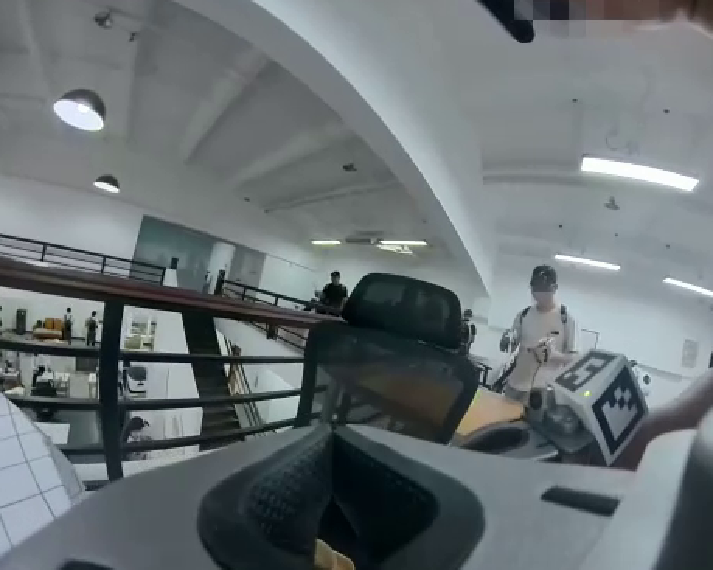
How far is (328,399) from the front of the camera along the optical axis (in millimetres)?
635

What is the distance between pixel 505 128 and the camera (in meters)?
2.524

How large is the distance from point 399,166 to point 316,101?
2195 mm

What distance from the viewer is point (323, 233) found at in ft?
24.238

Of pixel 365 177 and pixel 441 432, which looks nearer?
pixel 441 432

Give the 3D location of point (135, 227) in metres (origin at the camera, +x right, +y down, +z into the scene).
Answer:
(-5.218, -1.566, 4.188)

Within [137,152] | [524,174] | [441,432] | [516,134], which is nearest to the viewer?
[441,432]

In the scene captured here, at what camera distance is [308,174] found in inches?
187.02

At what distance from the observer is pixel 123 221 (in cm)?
391.9

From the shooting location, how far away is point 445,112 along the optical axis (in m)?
2.067

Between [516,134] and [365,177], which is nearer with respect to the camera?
[516,134]

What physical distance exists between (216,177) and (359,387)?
675.1 cm

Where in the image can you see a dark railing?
(112, 373)

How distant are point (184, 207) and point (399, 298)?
640.6 centimetres

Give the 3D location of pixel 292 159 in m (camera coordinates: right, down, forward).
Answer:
(-1.212, -2.541, 4.322)

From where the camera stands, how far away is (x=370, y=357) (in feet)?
2.168

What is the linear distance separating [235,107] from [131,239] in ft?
13.167

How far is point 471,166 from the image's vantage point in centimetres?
286.6
